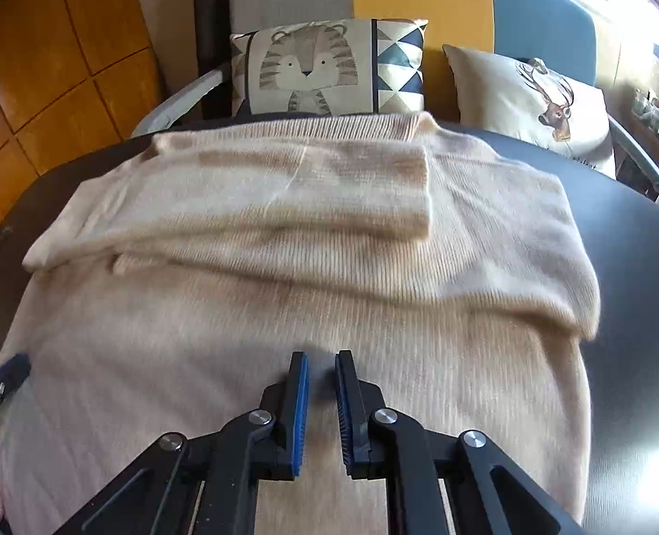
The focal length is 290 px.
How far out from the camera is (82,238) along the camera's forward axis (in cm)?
17.0

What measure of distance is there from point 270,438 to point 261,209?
0.113 meters

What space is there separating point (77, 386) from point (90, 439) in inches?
1.43

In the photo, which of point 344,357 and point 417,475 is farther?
point 344,357

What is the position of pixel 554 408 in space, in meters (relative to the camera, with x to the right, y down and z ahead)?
(0.111, 0.065, 0.097)

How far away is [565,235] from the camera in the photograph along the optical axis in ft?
0.481

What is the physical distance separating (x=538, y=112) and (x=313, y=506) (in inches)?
30.22

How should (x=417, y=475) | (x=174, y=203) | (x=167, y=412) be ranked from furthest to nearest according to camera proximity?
(x=174, y=203) → (x=167, y=412) → (x=417, y=475)

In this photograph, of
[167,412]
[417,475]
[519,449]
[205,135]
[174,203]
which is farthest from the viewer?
[205,135]

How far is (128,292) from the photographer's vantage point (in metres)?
0.153

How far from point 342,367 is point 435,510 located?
0.220 feet

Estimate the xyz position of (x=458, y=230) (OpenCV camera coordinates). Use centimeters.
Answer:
(7.5, -2.2, 15.6)

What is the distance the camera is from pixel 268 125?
0.222m

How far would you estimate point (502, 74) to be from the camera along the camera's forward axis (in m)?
0.469

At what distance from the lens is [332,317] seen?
5.29 inches

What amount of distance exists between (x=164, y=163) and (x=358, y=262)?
191 millimetres

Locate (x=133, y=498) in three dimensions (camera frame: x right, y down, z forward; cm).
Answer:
(-4.9, 5.8, 4.3)

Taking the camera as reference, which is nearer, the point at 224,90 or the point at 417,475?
the point at 417,475

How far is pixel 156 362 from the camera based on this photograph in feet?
0.409

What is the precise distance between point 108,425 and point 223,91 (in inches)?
34.33

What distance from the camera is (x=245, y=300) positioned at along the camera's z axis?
14.3 centimetres

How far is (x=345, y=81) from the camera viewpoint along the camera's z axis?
0.577m

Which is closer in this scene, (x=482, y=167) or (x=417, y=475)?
(x=417, y=475)
